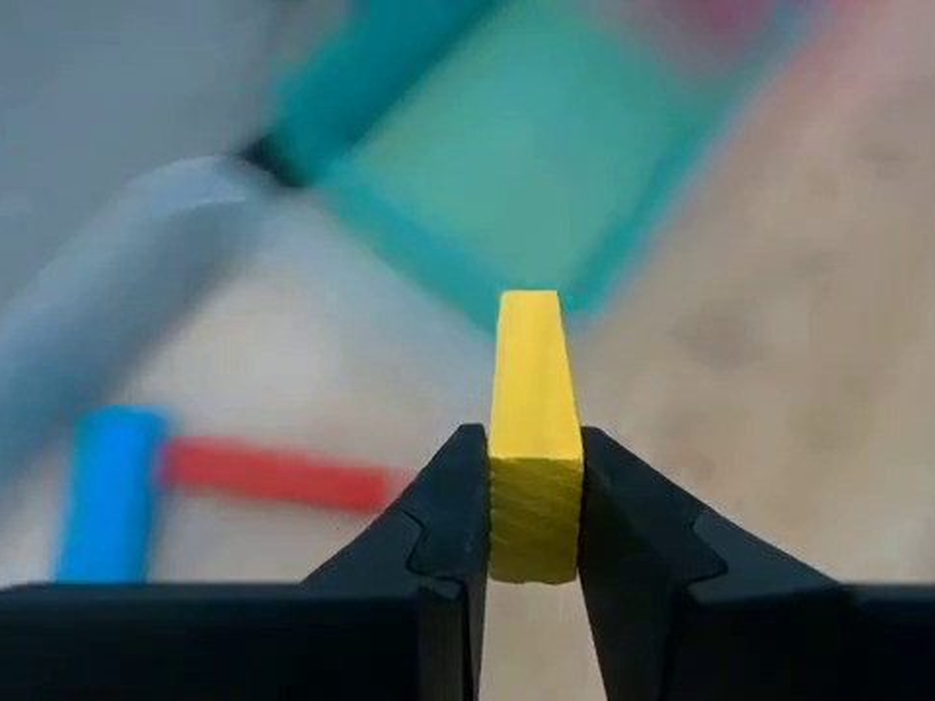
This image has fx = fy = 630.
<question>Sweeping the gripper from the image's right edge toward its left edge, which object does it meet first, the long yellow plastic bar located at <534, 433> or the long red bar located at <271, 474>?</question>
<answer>The long yellow plastic bar</answer>
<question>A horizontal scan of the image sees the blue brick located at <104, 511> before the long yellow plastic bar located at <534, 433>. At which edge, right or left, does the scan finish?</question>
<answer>Right</answer>
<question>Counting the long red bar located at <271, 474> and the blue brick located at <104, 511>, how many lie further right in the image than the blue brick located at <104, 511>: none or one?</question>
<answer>One</answer>
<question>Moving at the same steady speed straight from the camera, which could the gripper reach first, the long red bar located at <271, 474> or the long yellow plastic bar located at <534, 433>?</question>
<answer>The long yellow plastic bar</answer>
